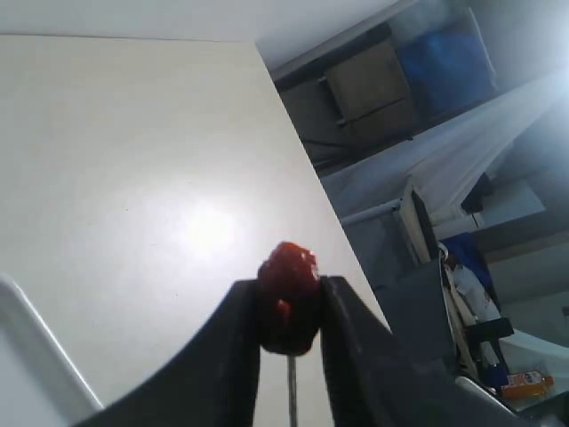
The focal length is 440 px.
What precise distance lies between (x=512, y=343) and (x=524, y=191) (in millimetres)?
1518

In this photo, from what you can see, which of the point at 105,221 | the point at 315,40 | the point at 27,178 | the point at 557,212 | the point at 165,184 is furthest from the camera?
the point at 557,212

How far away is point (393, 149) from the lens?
7.812ft

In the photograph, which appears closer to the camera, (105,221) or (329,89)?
(105,221)

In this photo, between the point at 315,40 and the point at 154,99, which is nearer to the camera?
the point at 154,99

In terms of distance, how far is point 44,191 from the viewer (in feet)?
1.07

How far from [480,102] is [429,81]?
3.886ft

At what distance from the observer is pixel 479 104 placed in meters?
2.31

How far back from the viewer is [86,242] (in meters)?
0.34

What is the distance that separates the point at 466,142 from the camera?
2.29m

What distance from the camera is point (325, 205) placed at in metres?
0.88

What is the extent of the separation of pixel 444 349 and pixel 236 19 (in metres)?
1.08

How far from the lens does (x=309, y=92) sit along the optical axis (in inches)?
145.48

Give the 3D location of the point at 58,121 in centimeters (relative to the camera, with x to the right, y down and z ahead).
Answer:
(-18.4, -5.9, 36.1)

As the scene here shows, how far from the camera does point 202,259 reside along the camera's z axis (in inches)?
18.16

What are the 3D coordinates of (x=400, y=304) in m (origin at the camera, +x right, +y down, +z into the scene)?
(0.428, 0.405, 1.600)

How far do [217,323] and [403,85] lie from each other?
3.85 m
